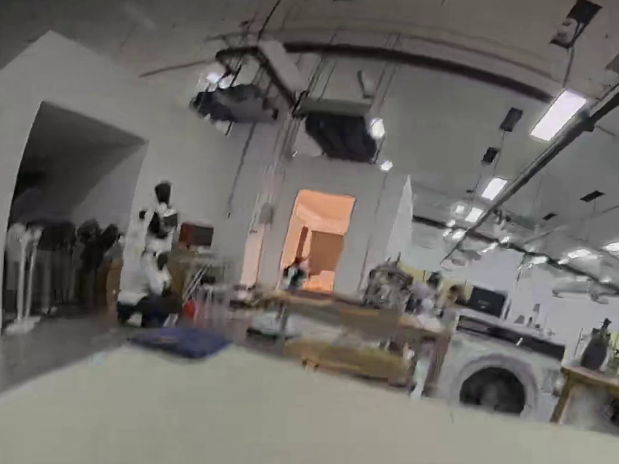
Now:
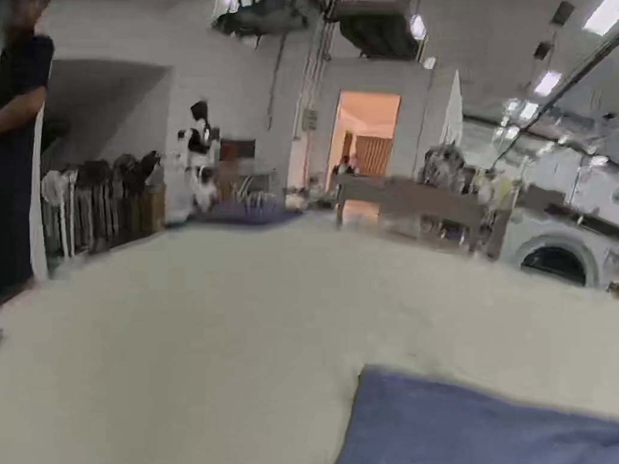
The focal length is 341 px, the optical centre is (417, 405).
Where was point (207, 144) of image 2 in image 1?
[165, 230]
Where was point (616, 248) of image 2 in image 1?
[555, 365]
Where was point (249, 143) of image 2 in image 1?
[207, 230]
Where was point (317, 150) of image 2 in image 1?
[271, 248]
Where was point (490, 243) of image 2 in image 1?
[432, 357]
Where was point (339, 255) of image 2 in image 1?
[273, 408]
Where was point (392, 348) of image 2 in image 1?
out of view
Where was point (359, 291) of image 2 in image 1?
out of view
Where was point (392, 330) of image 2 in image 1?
out of view
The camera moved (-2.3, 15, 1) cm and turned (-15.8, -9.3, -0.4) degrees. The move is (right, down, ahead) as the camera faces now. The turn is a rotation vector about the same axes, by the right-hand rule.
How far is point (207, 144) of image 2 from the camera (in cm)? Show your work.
In image 1: (165, 230)
Lens distortion: too large to triangulate
Depth ≈ 240.6 cm
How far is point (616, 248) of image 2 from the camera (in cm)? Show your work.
In image 1: (555, 365)
Lens distortion: too large to triangulate
Depth ≈ 138.1 cm
